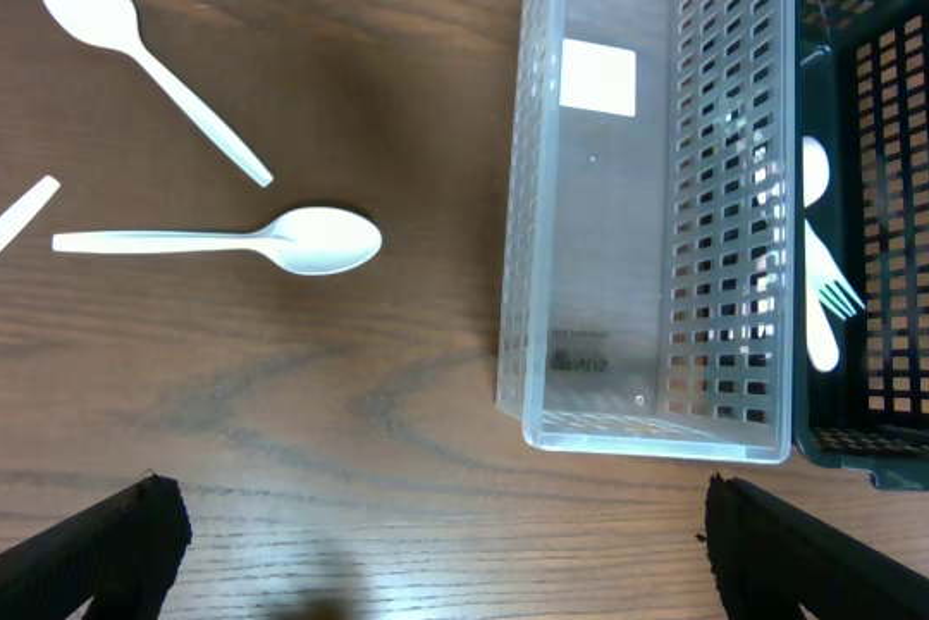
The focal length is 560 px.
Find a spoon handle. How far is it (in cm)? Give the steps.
Position in the image: (207, 121)
Edges: (137, 50), (269, 183)
Size in pixels = sqrt((269 - 137)**2 + (183 - 50)**2) = 187 px
Real size ~ 10.0 cm
Distance = focal length * real size / size in pixels = 560 * 10.0 / 187 = 29.9 cm
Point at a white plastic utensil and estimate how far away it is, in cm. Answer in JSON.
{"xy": [9, 224], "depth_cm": 28.1}
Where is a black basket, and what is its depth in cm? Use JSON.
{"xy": [892, 54], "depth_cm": 35.2}
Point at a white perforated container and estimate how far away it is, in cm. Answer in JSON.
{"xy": [651, 240], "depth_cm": 35.1}
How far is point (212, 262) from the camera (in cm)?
29.9
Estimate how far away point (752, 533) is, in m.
0.079
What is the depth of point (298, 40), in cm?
32.0
